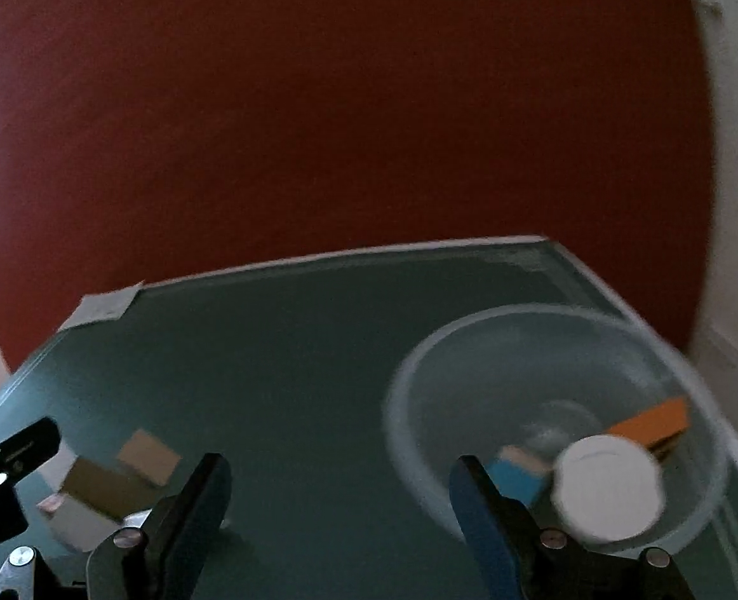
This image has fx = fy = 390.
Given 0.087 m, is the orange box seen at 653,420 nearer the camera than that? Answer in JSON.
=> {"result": false}
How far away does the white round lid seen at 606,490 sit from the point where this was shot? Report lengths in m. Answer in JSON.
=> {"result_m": 0.147}
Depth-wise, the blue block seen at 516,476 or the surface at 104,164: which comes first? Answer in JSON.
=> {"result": "blue block seen at 516,476"}
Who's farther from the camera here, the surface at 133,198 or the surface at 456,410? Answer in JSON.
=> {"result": "surface at 133,198"}
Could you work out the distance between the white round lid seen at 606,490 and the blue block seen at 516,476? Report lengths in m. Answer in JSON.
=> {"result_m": 0.048}
